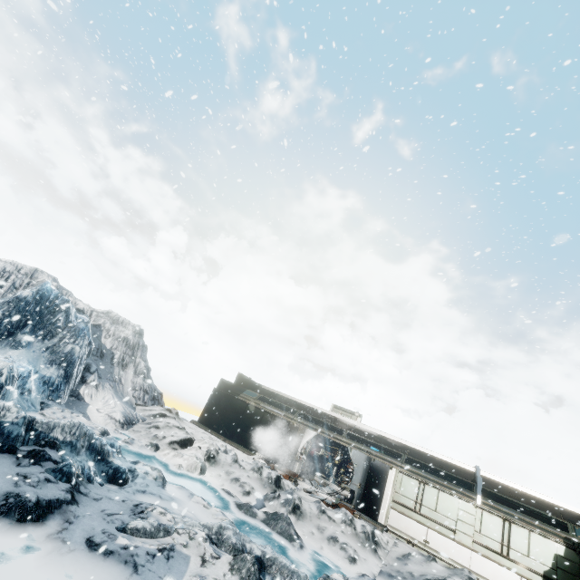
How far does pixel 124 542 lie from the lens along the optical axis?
601 centimetres

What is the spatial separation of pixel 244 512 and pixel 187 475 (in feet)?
11.1

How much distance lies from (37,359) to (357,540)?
1717 cm

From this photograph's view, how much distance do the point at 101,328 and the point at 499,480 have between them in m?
27.3

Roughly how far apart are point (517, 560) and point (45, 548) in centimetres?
1747

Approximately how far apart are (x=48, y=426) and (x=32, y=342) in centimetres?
991

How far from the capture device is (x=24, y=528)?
5414mm

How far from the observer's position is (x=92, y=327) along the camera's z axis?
20.9 metres

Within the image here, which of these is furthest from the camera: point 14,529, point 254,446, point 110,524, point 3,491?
point 254,446

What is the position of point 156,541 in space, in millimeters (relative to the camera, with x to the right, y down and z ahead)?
(-3016, 5674, 6543)

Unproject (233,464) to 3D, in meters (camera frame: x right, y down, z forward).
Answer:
(-2.92, 8.98, 14.93)

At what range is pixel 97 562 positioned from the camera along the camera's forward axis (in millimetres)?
5414

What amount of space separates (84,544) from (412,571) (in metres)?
12.0

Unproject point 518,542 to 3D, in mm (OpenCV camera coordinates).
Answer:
(10091, 11130, 12789)

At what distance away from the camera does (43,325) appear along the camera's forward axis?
16.3m

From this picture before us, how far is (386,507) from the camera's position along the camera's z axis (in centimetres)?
1532

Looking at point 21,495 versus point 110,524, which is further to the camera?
point 110,524

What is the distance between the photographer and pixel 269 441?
19.4 metres

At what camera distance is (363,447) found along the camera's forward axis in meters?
17.6

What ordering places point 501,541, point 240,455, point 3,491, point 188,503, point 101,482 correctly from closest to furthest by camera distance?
point 3,491 → point 101,482 → point 188,503 → point 501,541 → point 240,455

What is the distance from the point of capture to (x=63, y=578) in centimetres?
488

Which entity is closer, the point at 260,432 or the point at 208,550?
the point at 208,550

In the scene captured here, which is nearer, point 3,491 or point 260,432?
point 3,491
